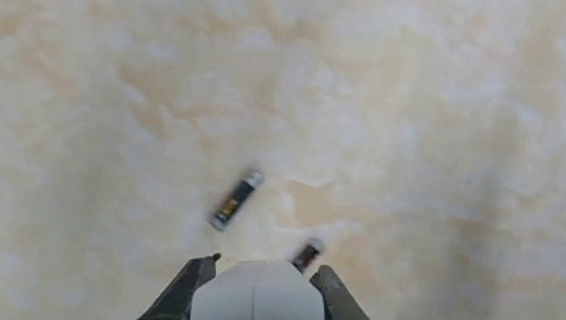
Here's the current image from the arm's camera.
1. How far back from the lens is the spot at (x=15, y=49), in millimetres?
about 384 millimetres
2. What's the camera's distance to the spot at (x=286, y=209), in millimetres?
about 409 millimetres
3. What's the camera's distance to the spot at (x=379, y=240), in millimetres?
about 420 millimetres
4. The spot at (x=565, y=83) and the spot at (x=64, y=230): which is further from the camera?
the spot at (x=565, y=83)
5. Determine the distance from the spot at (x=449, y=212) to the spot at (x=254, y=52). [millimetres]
about 163 millimetres
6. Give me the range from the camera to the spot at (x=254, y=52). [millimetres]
about 418 millimetres
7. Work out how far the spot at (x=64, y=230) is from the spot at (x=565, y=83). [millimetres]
about 349 millimetres
